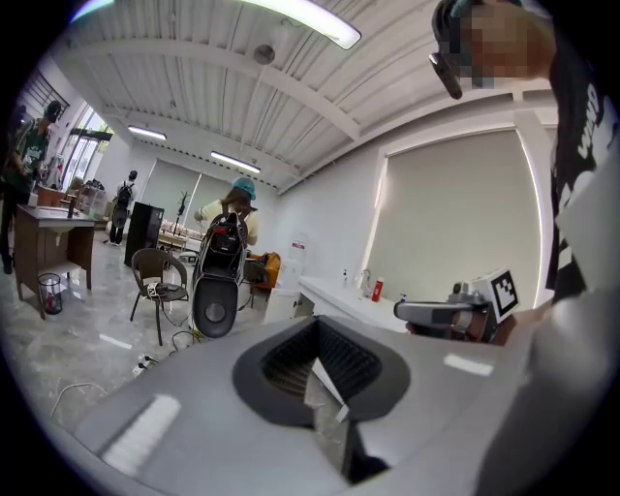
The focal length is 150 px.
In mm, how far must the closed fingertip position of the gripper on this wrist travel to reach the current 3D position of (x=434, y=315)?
161

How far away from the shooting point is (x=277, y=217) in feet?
15.33

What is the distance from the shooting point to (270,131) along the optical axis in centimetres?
214.9

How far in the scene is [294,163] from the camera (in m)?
3.07

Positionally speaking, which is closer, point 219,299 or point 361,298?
point 219,299

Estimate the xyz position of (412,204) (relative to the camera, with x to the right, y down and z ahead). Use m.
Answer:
(0.999, -0.424, 1.279)

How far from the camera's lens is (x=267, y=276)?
223.4cm

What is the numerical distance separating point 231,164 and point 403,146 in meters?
4.32

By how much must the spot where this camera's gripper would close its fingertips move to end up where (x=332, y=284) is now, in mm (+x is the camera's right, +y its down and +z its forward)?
(190, 331, 1342)

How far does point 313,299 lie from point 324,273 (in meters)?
0.81

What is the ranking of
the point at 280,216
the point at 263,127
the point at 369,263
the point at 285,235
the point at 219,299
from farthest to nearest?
1. the point at 280,216
2. the point at 285,235
3. the point at 263,127
4. the point at 369,263
5. the point at 219,299

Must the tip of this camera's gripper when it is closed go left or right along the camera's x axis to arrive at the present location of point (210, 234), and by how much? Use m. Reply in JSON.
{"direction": "left", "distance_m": 0.696}

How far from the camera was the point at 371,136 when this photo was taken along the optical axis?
5.098ft

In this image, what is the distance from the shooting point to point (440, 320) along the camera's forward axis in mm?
143

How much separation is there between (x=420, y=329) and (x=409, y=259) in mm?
1248

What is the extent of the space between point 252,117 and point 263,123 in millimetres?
206

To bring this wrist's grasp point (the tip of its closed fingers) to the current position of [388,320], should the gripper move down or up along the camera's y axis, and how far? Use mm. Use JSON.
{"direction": "down", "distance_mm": 365}

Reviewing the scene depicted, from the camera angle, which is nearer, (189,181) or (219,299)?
(219,299)

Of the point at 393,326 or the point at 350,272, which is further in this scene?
the point at 350,272

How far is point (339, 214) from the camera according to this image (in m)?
2.01

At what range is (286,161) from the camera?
3.06 m

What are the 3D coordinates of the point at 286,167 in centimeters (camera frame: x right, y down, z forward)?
(-63.7, -187.9, 314.8)

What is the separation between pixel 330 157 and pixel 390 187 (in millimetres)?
1272

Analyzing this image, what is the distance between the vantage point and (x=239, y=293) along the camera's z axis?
2.35m

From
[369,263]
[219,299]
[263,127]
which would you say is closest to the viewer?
[219,299]

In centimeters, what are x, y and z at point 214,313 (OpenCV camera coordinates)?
(-71.6, 48.5, 88.5)

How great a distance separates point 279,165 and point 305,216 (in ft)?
4.73
